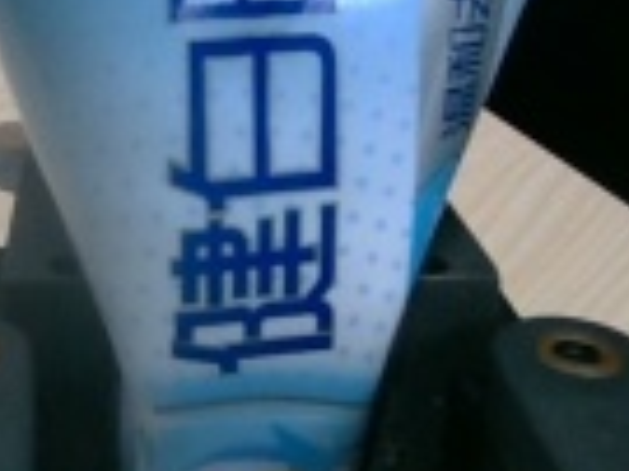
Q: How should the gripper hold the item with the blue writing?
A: Grip it gently so that it doesn't get squashed and squeeze out anything inside.
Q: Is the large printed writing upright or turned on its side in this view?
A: Turned on its side
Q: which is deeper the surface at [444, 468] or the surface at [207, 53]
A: the surface at [444, 468]
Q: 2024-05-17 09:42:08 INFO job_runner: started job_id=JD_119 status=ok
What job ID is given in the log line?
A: JD_119
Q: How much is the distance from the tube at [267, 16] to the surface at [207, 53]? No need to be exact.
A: 4 mm
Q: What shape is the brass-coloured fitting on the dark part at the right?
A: Round, like a ring
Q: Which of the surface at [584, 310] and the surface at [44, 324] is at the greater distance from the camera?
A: the surface at [584, 310]
